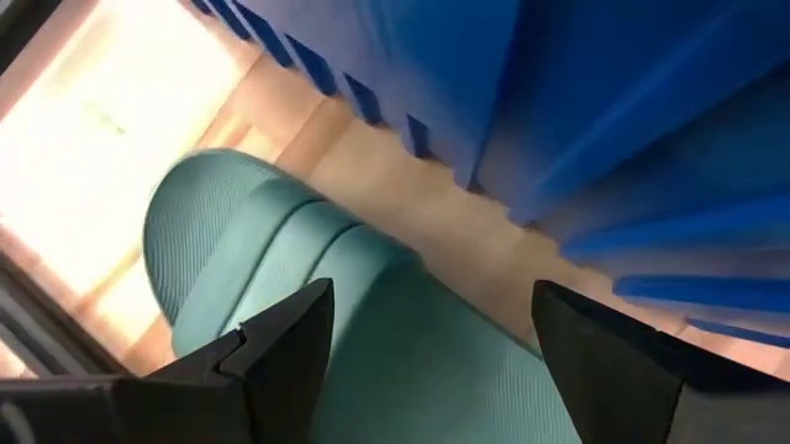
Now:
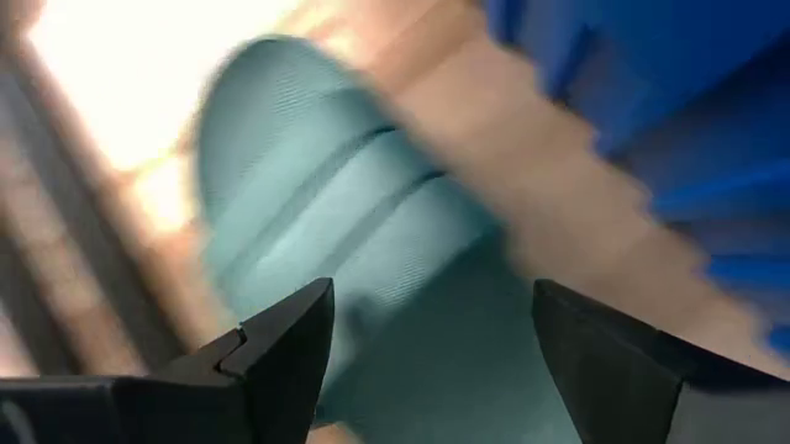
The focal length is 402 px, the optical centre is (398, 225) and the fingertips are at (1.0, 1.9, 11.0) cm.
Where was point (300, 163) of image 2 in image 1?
[244, 246]
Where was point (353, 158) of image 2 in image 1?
[285, 230]
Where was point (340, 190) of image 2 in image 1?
[277, 258]
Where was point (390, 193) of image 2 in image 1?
[320, 249]
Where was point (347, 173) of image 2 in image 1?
[282, 243]
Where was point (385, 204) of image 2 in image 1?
[318, 255]
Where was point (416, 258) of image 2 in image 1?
[349, 288]
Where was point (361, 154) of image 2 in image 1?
[291, 226]
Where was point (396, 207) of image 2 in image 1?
[324, 255]
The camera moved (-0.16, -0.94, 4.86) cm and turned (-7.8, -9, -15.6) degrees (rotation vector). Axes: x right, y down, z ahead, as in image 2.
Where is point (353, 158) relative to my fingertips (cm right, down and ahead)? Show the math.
In image 1: (285, 230)
Lens distortion: small, but the point shifts too little to triangulate reliably
Depth by eye ~ 11.9 cm
Right of the camera = (x - centre x) * depth / focal length = (353 - 398) * 11.9 / 402 = -1.3 cm
Down from the camera = (y - centre y) * depth / focal length = (158 - 225) * 11.9 / 402 = -2.0 cm
From the fingertips = (right, down, depth) - fingertips = (-1.3, -2.0, 11.9) - (1.0, 1.9, 11.0) = (-2.3, -3.9, 0.9) cm
Is that point where the fingertips would close? no
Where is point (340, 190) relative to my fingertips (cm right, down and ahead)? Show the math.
In image 1: (277, 258)
Lens distortion: small, but the point shifts too little to triangulate reliably
Depth by eye ~ 11.9 cm
Right of the camera = (x - centre x) * depth / focal length = (340 - 398) * 11.9 / 402 = -1.7 cm
Down from the camera = (y - centre y) * depth / focal length = (190 - 225) * 11.9 / 402 = -1.0 cm
From the fingertips = (right, down, depth) - fingertips = (-1.7, -1.0, 11.9) - (1.0, 1.9, 11.0) = (-2.7, -2.9, 0.9) cm
Is that point where the fingertips would close? no
